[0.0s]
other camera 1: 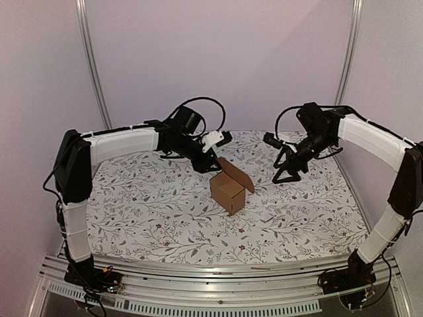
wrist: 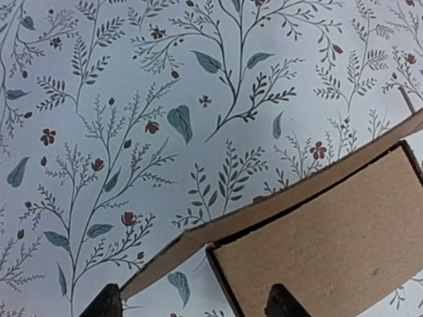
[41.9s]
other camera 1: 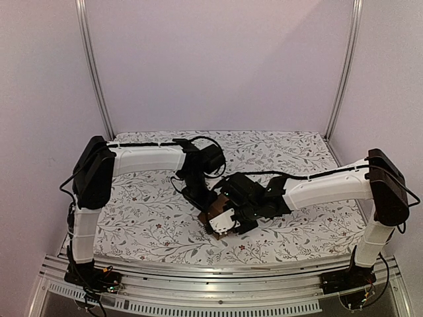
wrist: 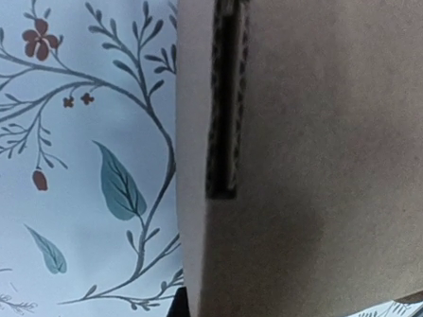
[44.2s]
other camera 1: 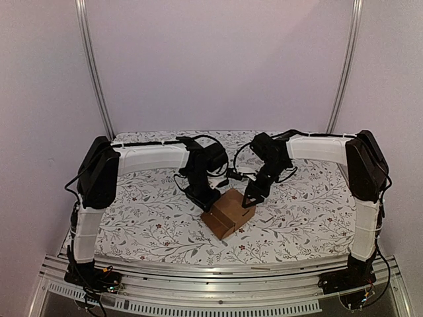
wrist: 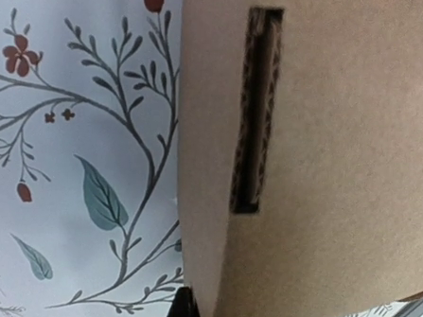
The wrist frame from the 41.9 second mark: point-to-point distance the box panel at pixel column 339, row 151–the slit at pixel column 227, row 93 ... 2.0 centimeters
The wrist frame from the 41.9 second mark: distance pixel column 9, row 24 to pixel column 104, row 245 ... 8.9 centimeters
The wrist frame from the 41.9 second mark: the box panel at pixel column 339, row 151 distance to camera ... 4.8 centimeters
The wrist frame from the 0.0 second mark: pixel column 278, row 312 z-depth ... 8.1 centimeters
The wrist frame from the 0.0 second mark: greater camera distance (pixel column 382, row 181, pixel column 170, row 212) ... Pixel column 170, row 212
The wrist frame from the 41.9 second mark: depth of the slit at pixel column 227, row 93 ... 4.2 centimeters
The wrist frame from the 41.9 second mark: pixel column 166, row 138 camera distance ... 10.7 centimeters
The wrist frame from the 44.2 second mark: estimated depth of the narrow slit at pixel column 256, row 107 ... 4.3 centimeters
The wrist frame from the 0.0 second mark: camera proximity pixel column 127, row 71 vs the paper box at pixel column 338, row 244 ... The paper box at pixel column 338, row 244
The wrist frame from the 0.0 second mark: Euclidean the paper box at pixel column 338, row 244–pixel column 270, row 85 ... 16.8 centimeters
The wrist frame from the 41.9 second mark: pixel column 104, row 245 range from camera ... 12.1 centimeters
